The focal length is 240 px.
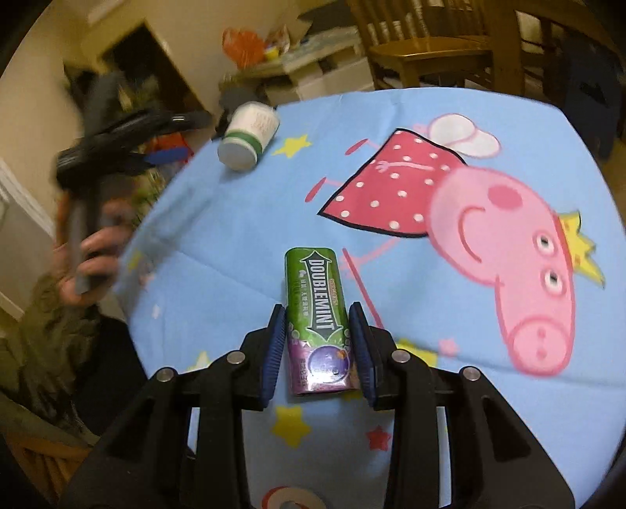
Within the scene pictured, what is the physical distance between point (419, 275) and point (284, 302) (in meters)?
0.089

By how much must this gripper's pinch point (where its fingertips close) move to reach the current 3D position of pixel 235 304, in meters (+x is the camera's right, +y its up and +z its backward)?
(-0.064, -0.004, -0.047)

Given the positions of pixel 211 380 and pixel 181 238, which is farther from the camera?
pixel 181 238

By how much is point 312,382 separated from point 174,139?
2.182 m

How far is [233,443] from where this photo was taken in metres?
0.040

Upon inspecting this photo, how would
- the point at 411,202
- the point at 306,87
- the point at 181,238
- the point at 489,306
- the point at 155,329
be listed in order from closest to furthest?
the point at 489,306 → the point at 411,202 → the point at 155,329 → the point at 181,238 → the point at 306,87

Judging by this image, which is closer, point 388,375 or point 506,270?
point 388,375

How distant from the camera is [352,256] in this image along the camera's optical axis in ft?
0.523

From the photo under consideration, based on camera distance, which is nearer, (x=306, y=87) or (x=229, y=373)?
(x=229, y=373)

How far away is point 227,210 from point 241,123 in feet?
0.366

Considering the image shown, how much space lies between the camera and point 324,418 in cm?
10.6

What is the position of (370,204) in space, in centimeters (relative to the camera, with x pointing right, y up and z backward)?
(4.1, 3.7, -17.8)

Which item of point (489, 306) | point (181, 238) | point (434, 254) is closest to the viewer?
point (489, 306)

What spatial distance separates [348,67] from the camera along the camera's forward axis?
1096 millimetres

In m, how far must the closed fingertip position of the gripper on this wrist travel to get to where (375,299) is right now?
0.036

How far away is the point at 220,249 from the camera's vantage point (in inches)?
8.76

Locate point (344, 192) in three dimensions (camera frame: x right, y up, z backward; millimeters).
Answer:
(24, 50, -197)

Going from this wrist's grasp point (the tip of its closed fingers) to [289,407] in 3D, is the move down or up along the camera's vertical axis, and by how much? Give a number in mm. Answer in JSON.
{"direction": "down", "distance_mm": 52}

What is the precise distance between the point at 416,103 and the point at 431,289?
0.236m

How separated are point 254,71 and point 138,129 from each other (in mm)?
1578

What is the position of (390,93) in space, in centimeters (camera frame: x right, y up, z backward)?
(10.2, 22.0, -26.9)

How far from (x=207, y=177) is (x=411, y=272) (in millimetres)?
331

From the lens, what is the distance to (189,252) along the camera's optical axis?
0.802 feet

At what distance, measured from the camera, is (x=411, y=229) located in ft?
0.501

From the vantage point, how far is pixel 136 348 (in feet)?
0.658

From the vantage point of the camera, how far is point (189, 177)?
0.381 meters

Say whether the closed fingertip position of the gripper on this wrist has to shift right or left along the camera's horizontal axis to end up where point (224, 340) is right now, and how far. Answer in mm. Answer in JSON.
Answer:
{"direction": "left", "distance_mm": 69}
